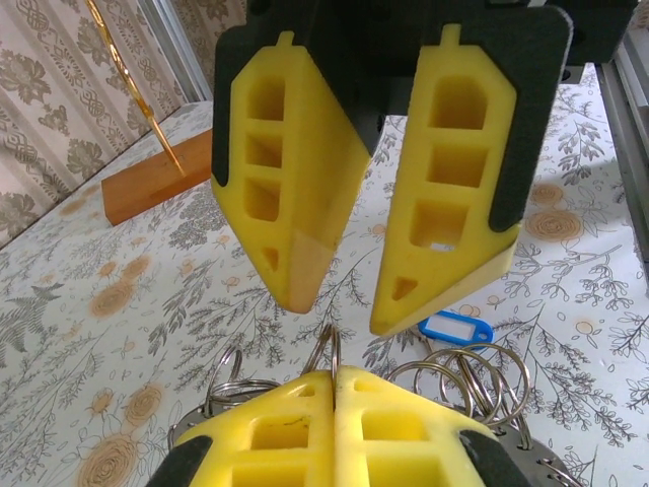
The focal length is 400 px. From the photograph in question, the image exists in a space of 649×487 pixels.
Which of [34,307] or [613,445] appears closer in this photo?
[613,445]

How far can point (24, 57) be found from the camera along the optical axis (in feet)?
1.825

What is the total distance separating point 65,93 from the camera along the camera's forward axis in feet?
1.996

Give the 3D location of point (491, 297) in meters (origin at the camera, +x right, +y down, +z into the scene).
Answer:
(0.113, 0.037, 0.272)

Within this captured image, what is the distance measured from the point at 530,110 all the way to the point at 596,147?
1.201ft

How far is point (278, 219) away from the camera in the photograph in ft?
0.314

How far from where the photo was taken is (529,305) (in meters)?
0.260

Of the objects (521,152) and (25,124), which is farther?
(25,124)

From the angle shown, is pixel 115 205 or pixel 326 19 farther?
pixel 115 205

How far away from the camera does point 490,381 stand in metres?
0.229

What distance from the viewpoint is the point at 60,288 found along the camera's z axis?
1.376ft

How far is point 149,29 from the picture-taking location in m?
0.733

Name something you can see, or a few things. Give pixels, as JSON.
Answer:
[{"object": "wire ring", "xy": [328, 350]}]

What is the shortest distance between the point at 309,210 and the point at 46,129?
0.661 m

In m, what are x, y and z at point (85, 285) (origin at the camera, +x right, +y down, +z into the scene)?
(-0.255, 0.044, 0.412)

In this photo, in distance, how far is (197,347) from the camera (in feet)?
1.013

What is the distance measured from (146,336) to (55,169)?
16.68 inches

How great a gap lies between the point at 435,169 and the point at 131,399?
0.294 meters
